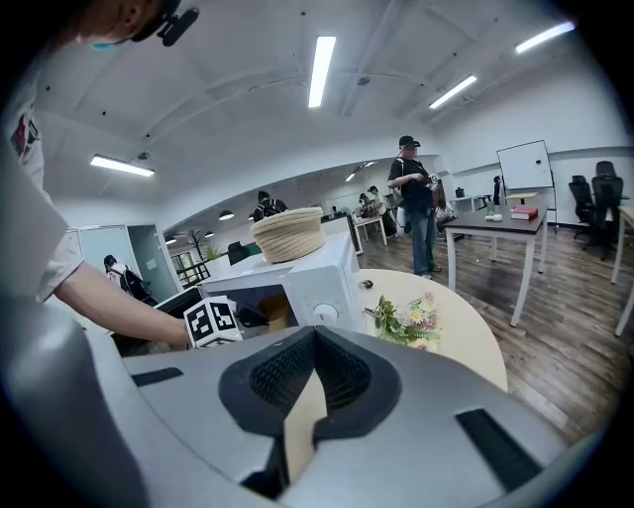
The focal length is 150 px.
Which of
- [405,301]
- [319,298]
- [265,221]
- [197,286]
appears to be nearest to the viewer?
[319,298]

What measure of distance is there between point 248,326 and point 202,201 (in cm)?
384.3

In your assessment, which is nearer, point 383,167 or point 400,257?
point 400,257

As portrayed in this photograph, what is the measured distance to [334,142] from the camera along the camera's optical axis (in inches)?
120.41

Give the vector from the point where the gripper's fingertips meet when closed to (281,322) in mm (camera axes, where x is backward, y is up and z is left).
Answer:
(-279, -145, 86)

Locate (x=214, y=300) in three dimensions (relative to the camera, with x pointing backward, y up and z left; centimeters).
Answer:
(-22.3, -8.4, 17.4)

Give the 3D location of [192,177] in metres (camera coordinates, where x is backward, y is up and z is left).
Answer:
(-2.764, 1.781, 2.939)

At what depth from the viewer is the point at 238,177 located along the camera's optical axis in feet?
9.630

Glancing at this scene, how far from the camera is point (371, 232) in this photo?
492.3 cm

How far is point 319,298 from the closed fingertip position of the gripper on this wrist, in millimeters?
124

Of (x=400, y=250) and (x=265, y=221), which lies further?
(x=400, y=250)

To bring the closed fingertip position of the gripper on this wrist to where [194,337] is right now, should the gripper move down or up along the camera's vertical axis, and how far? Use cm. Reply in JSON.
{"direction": "down", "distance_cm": 8.8}

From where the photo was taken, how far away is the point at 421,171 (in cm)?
144.0

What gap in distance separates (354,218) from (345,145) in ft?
6.101

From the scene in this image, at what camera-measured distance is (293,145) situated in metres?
2.961

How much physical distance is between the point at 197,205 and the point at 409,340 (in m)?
4.199

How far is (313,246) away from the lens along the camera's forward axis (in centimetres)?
31.7

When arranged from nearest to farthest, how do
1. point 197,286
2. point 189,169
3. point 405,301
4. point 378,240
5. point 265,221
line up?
1. point 265,221
2. point 197,286
3. point 405,301
4. point 189,169
5. point 378,240

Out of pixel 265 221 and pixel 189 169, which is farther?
pixel 189 169

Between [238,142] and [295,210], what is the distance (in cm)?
387.4

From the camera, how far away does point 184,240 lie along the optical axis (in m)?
4.205

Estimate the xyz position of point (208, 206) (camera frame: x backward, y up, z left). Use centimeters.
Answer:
(-296.2, 103.5, 247.9)

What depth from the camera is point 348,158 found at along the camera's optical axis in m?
3.171

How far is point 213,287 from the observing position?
1.164 ft

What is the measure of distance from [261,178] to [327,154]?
63.26 inches

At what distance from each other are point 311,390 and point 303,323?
5.91 inches

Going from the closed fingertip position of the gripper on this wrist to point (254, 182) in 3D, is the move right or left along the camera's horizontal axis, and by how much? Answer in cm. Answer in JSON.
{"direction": "left", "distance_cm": 135.3}
